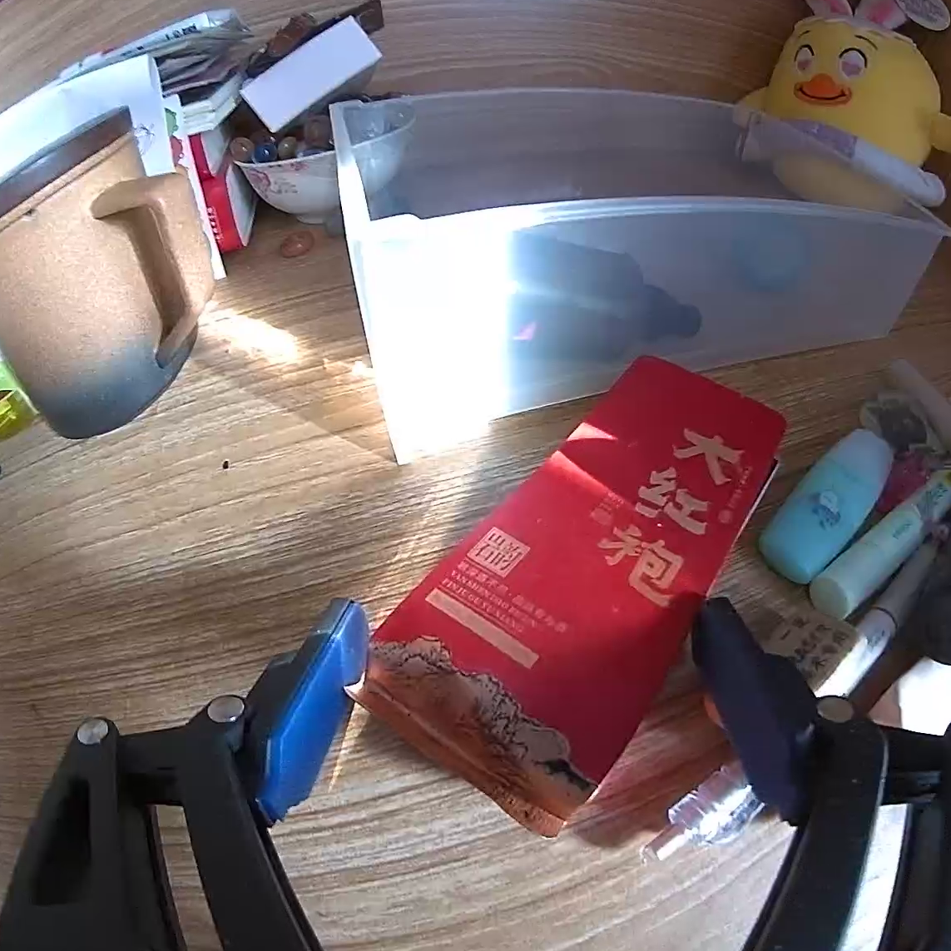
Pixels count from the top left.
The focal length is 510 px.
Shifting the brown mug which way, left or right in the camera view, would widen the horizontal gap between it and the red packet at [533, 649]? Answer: Left.
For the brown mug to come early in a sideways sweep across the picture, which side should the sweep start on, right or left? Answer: Left.
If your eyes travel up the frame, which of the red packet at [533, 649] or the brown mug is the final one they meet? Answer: The brown mug.
